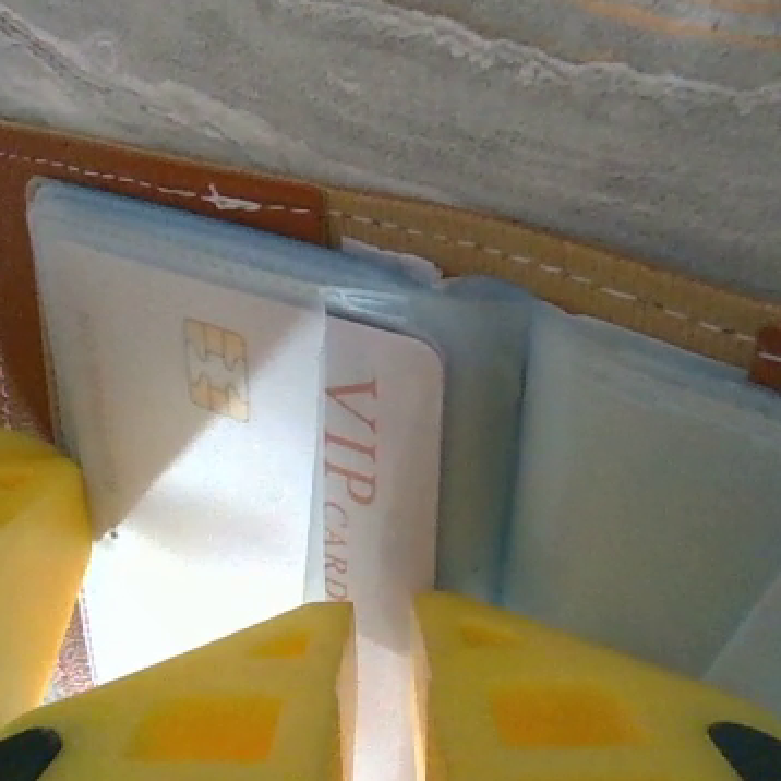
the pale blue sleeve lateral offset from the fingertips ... right 0.4 inches
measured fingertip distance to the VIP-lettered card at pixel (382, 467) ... 0.8 inches
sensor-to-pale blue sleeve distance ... 3.3 inches
